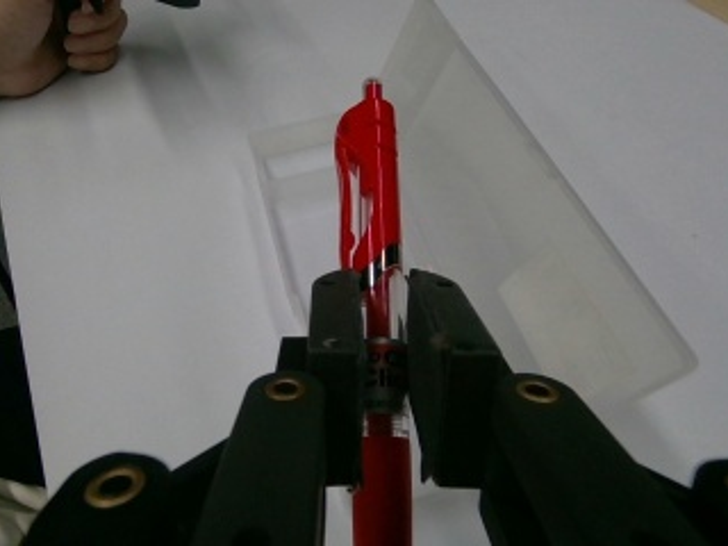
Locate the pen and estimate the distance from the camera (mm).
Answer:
[371, 194], 104 mm

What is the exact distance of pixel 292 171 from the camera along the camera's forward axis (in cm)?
29.9

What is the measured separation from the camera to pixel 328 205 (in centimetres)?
28.3

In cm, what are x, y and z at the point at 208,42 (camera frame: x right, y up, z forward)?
(-12.1, 18.0, 37.6)

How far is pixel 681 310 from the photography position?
24.7 cm

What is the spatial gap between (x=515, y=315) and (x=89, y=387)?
19.3 cm

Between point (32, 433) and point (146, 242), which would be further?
point (32, 433)

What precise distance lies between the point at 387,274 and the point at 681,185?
0.873ft

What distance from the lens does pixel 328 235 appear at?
272 millimetres

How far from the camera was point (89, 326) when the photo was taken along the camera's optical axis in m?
0.239

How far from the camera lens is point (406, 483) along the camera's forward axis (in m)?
0.084

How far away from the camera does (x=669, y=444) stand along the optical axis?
0.695 ft

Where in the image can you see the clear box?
[533, 274]

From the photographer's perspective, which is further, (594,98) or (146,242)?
(594,98)

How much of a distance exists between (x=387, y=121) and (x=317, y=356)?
6.6 cm

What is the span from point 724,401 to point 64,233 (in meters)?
0.339

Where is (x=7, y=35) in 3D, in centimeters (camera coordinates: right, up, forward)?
(-22.6, 15.1, 29.7)

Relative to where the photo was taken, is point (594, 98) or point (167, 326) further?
point (594, 98)

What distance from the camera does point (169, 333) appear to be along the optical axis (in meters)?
0.238
